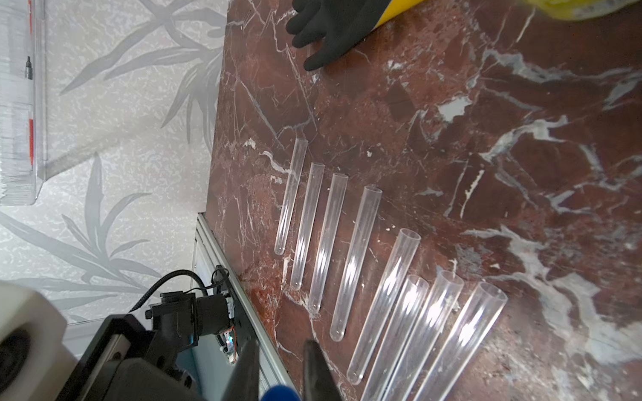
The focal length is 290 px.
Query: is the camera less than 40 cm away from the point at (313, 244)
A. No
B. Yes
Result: B
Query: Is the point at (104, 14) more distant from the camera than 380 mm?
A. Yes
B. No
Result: A
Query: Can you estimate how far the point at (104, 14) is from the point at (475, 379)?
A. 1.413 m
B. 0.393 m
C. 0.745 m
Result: C
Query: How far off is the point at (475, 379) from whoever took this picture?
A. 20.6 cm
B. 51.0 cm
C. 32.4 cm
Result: A
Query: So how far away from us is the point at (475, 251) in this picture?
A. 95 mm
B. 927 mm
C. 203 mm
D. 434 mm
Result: C
